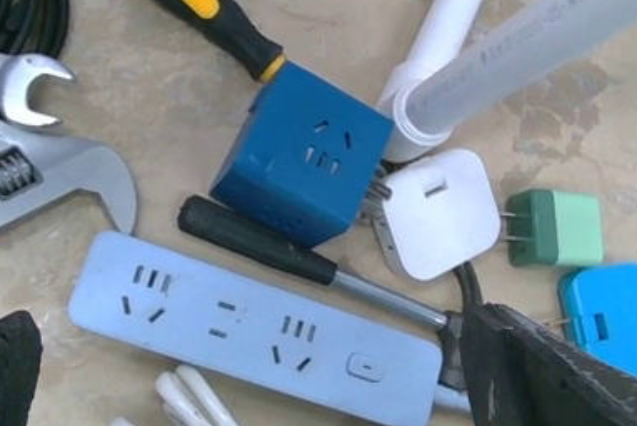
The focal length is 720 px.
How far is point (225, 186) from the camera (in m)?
0.33
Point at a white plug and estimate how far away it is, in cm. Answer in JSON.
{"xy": [437, 216], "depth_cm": 36.6}
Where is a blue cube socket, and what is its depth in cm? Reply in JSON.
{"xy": [305, 154], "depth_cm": 31.1}
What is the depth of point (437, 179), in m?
0.37
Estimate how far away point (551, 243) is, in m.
0.38
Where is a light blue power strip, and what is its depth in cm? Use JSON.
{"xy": [157, 299], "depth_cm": 31.0}
